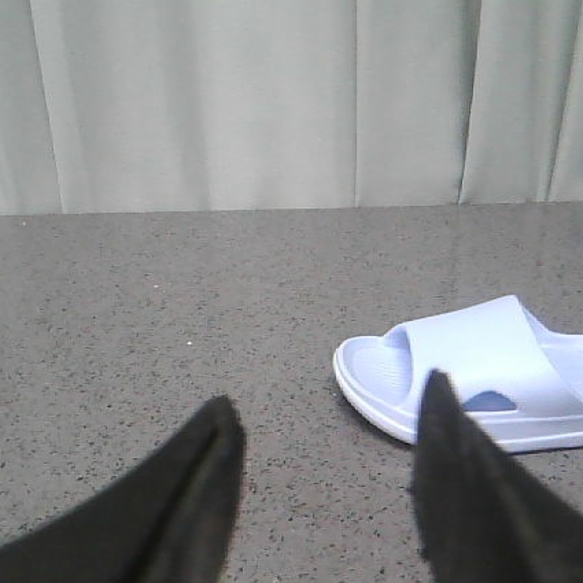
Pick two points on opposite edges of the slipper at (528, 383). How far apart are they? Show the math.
Real size ≈ 8.5 cm
Opposite edges: (521, 305), (534, 449)
Size in the image = √((534 − 521)² + (449 − 305)²) = 145 px
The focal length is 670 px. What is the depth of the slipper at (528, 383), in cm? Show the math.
Depth = focal length × real size ÷ size in the image = 670 × 8.5 ÷ 145 = 39.3 cm
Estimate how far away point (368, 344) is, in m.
0.451
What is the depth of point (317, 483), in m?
0.368
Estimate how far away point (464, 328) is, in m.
0.412
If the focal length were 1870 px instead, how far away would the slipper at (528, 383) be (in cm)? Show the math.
Depth = focal length × real size ÷ size in the image = 1870 × 8.5 ÷ 145 = 109.6 cm
